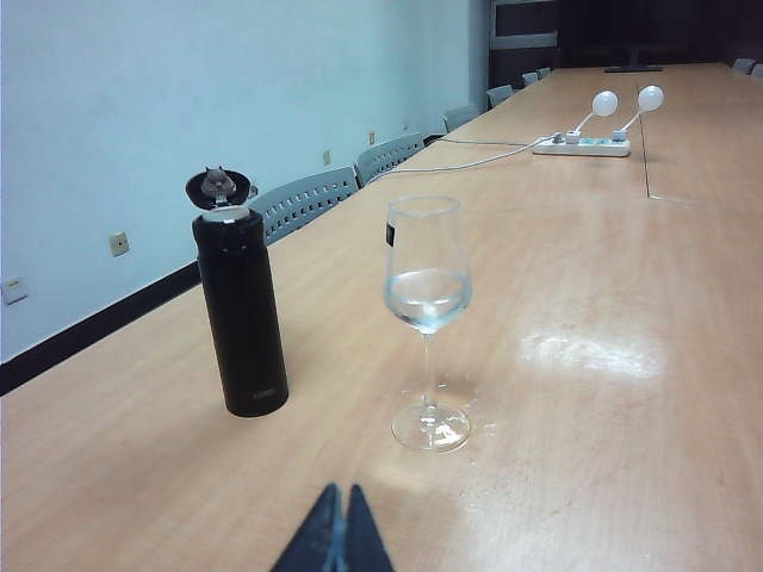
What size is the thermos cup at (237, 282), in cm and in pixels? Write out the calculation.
Physical size ~ 25.7 cm
Edges: (218, 167), (259, 415)
Apparent size = sqrt((259 - 218)**2 + (415 - 167)**2) = 251 px
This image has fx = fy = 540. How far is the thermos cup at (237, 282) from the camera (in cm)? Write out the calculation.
Distance from the camera = focal length * physical size / apparent size = 540 * 25.7 / 251 = 55.3 cm
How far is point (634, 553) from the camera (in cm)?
39.1
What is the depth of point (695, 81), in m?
3.447
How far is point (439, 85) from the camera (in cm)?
586.6
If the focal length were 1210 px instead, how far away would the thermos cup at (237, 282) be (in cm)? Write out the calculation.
Distance from the camera = focal length * physical size / apparent size = 1210 * 25.7 / 251 = 123.9 cm
